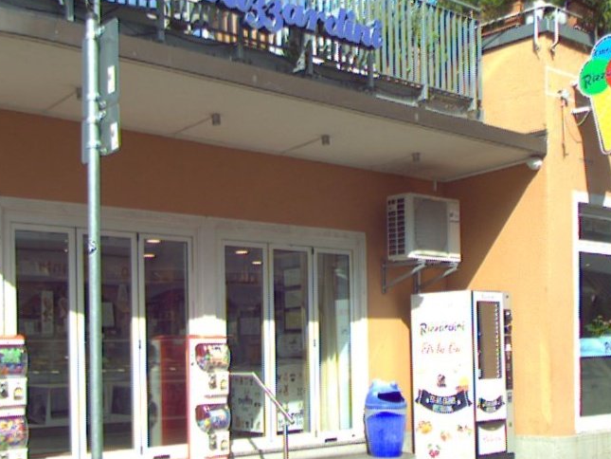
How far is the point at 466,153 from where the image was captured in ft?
34.3

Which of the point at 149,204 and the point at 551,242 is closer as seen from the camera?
the point at 149,204

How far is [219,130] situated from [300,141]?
974 millimetres

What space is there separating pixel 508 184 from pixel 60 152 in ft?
17.4

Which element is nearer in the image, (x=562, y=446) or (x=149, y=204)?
(x=149, y=204)

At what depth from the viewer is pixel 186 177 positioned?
346 inches

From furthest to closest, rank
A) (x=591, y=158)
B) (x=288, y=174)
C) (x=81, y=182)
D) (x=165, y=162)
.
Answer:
(x=591, y=158) > (x=288, y=174) > (x=165, y=162) > (x=81, y=182)

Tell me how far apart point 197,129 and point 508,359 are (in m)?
4.25

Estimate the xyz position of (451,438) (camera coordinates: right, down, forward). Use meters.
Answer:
(1.57, 2.18, 10.18)

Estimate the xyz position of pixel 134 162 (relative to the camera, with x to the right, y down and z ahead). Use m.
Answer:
(-1.53, -0.57, 8.42)

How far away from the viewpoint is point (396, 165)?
35.5 feet

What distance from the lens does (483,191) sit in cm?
1117

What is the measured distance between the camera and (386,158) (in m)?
10.5

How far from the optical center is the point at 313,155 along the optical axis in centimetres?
998

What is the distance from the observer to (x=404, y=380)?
10694mm

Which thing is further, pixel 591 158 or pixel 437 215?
pixel 591 158

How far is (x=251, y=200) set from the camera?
9350mm

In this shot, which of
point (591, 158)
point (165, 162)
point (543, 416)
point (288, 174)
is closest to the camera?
point (165, 162)

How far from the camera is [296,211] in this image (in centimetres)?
980

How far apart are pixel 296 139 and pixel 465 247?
291 centimetres

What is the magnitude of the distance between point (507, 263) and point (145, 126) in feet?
15.0

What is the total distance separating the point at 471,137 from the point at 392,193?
1.05 metres

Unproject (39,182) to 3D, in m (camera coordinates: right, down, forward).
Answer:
(-2.21, -0.37, 7.71)
